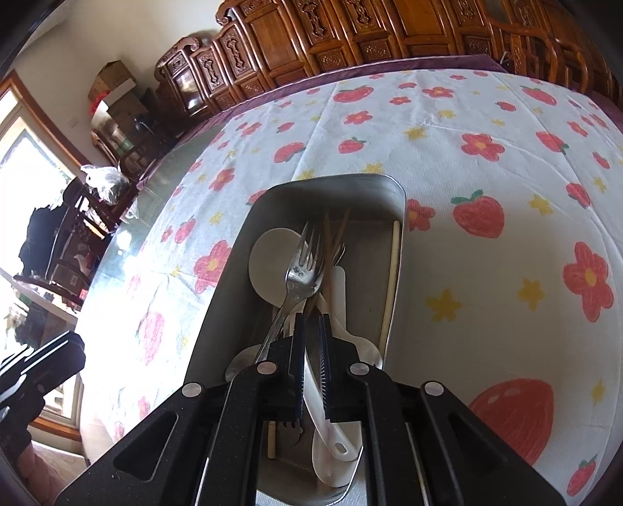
Prompt: Let me know the depth of the spot at pixel (428,102).
Response: 27.1 centimetres

Prompt: Out of the spot at pixel (470,292) and the spot at pixel (158,283), which is closer in?
Response: The spot at pixel (470,292)

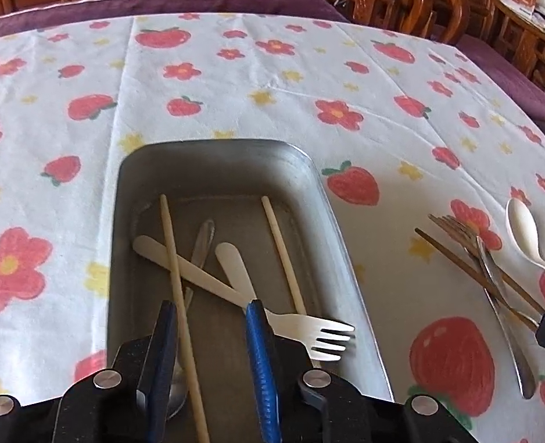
Prompt: Let me know the depth of the spot at pixel (153,288).
Response: 21.0 centimetres

Prompt: Out of the spot at pixel (330,193) and the spot at pixel (311,308), which is closer in?
Response: The spot at pixel (311,308)

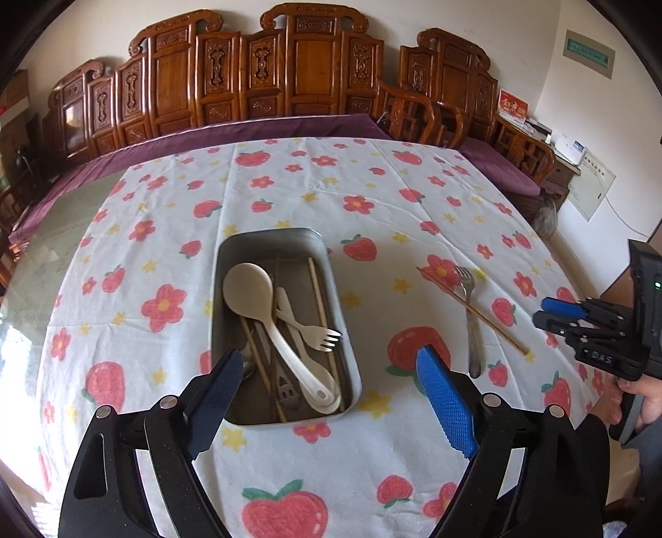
Prompt: Let me know the depth of the spot at pixel (544,217).
Response: 126.0 centimetres

Prompt: Out of the spot at pixel (531,378) and the spot at pixel (239,449), which is closer in?
Response: The spot at pixel (239,449)

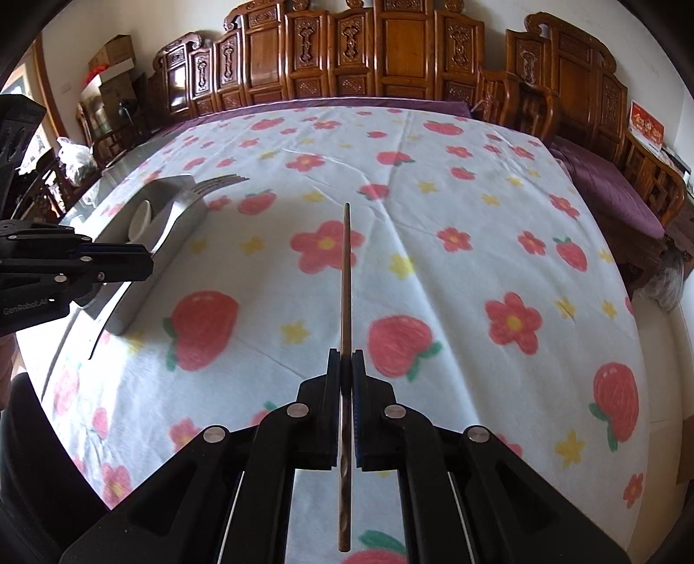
Prompt: Let me know the depth of the spot at pixel (514,394).
Response: 15.2 centimetres

Prompt: Out of the spot at pixel (123,357) and the spot at pixel (314,415), which is closer in?
Response: The spot at pixel (314,415)

